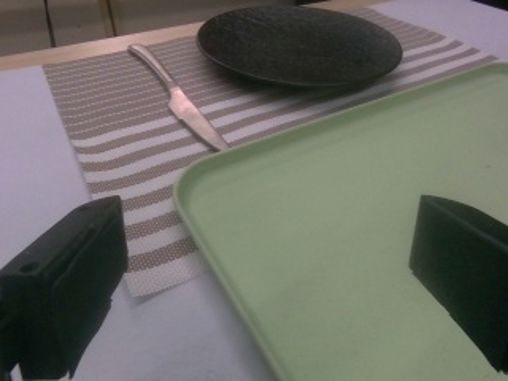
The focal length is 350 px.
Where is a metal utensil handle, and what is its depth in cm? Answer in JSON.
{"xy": [137, 50], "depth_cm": 37.6}
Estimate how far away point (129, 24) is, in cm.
135.1
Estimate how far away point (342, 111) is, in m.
0.27
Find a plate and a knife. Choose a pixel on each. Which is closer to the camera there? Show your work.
Plate: pixel (292, 45), depth ≈ 37.6 cm
Knife: pixel (181, 107), depth ≈ 29.4 cm
Depths: 29.4 < 37.6
Closer to the camera: knife
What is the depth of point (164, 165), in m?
0.24
